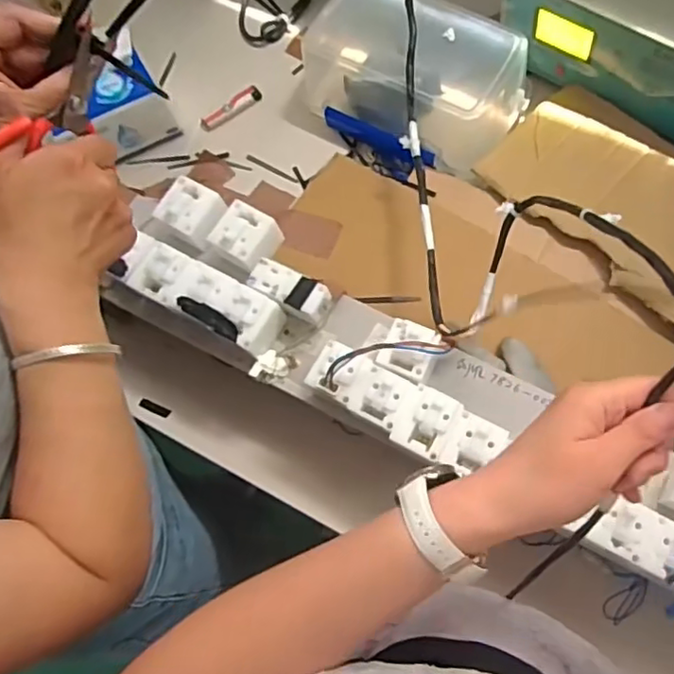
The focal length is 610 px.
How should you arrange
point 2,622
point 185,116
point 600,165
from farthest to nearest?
point 185,116 → point 600,165 → point 2,622

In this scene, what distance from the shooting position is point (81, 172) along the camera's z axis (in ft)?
1.452

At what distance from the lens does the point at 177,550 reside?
26.42 inches

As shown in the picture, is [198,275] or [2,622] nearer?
[2,622]

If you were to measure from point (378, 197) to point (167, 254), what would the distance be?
0.796 ft

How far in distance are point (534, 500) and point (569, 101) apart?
601mm

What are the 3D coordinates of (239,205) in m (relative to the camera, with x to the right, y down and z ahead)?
(-0.085, -0.125, 0.618)

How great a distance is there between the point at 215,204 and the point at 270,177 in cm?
16.2

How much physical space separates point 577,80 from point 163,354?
58.6cm

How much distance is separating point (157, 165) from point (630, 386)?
688mm

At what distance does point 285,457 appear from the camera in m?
0.673

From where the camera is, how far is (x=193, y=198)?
2.074 feet

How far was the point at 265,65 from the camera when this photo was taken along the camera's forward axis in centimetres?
84.2

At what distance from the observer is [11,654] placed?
36.8cm

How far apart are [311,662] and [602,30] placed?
66.9 cm

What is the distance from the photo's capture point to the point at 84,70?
448 mm

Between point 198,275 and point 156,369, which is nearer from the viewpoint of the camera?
point 198,275

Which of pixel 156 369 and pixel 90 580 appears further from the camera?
pixel 156 369

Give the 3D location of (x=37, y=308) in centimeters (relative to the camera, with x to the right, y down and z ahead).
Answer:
(-18.2, -1.7, 43.0)

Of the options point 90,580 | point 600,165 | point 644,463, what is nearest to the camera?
point 644,463

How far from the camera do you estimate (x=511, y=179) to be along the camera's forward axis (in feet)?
2.240

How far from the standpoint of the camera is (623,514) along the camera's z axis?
17.66 inches

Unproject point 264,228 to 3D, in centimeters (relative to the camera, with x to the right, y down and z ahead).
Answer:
(-6.2, -10.3, 60.9)
